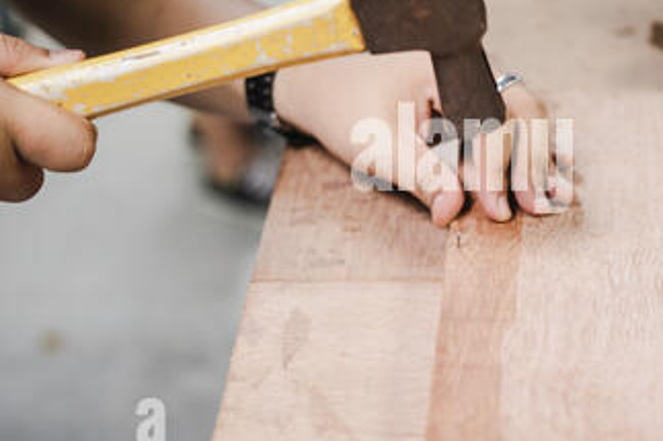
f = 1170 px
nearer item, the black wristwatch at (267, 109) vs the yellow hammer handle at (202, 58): The yellow hammer handle.
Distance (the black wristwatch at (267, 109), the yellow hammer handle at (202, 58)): 13 centimetres.
